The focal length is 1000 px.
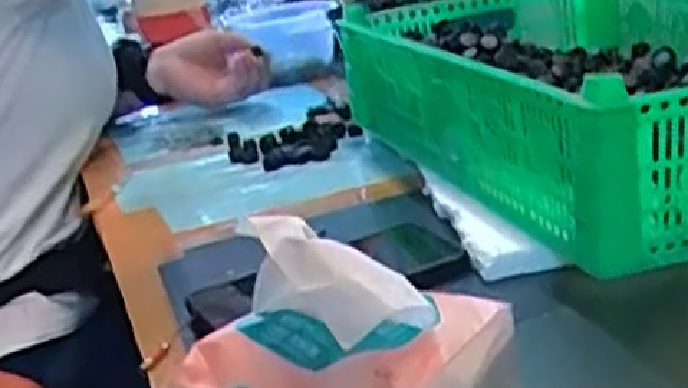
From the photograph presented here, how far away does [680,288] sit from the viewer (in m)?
0.561

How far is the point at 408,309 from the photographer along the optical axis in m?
0.426

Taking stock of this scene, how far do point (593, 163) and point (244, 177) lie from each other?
46.1 cm

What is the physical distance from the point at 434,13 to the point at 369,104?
0.386 ft

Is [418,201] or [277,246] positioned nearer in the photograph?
[277,246]

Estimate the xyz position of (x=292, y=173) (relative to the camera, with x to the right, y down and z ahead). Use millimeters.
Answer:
(-46, -19, 914)

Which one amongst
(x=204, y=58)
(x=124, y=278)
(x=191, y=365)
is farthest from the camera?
(x=204, y=58)

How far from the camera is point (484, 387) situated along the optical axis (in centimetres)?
44.1

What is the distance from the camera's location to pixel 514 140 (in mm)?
649

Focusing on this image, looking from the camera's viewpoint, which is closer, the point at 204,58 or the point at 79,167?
the point at 79,167

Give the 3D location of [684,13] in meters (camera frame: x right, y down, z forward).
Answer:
(0.306, -0.162, 0.882)

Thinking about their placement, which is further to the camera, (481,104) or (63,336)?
(63,336)

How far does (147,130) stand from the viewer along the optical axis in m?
1.143

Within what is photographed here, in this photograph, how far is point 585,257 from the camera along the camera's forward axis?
551 millimetres

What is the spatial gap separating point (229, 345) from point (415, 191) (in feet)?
1.101

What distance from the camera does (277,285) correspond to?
48.1 centimetres

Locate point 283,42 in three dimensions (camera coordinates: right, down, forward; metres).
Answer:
(-0.076, -0.194, 1.296)

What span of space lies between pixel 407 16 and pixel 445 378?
0.581 meters

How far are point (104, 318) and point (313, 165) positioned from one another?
252 mm

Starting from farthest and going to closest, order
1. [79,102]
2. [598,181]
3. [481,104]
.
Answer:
1. [79,102]
2. [481,104]
3. [598,181]

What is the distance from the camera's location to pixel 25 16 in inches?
36.87

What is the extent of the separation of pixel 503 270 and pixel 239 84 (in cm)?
63.0

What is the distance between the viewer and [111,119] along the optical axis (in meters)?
1.109
